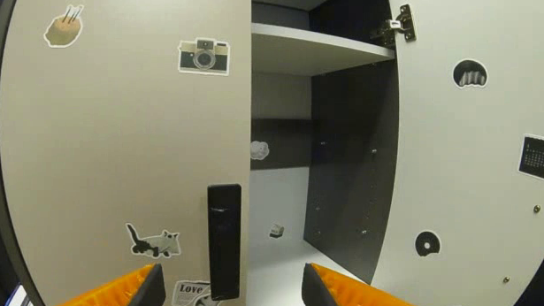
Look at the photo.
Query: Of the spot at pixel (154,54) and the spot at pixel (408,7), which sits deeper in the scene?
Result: spot at pixel (408,7)
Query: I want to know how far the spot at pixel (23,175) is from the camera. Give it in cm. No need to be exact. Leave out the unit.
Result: 18
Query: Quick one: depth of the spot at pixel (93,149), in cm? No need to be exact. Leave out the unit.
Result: 21
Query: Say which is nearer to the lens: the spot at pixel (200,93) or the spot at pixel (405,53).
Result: spot at pixel (200,93)
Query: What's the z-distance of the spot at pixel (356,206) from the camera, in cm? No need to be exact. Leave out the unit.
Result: 48
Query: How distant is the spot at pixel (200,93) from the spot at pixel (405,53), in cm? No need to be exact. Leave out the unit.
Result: 30
